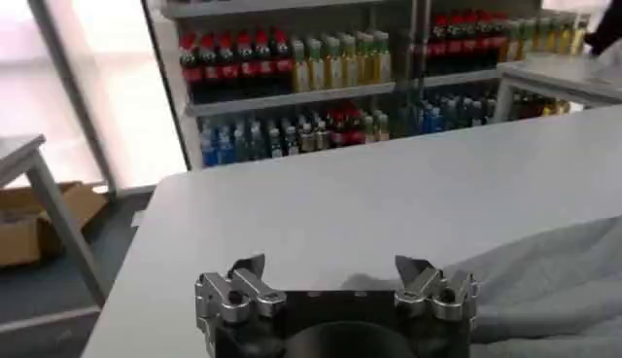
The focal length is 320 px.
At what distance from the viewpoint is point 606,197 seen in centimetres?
44.3

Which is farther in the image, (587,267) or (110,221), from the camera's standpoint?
(110,221)

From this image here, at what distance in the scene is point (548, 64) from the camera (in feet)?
3.813

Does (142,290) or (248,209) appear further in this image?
(248,209)

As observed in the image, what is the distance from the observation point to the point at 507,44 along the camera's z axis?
4.696 feet

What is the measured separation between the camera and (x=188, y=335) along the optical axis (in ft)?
0.988

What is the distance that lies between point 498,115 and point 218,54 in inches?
46.74

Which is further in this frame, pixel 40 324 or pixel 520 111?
pixel 520 111

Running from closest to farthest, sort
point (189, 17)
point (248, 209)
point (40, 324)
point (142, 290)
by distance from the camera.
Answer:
point (142, 290) → point (248, 209) → point (40, 324) → point (189, 17)

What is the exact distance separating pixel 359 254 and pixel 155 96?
69.52 inches

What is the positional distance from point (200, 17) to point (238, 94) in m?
0.432

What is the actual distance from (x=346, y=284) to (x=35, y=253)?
178.4 cm

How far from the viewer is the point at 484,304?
30.2 centimetres

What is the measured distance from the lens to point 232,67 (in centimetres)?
124.5

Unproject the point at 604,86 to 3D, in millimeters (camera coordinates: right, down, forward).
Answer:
(858, -285, 937)

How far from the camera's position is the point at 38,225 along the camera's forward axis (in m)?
1.510

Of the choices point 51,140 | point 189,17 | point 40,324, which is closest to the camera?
point 40,324

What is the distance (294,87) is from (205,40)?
0.403m

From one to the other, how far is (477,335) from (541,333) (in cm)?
5.8

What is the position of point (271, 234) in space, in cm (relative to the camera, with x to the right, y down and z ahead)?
(-5.3, 6.8, 42.6)

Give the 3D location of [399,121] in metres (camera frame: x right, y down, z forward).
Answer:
(0.397, -0.280, 1.445)

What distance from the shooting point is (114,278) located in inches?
56.95

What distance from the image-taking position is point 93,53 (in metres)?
1.632
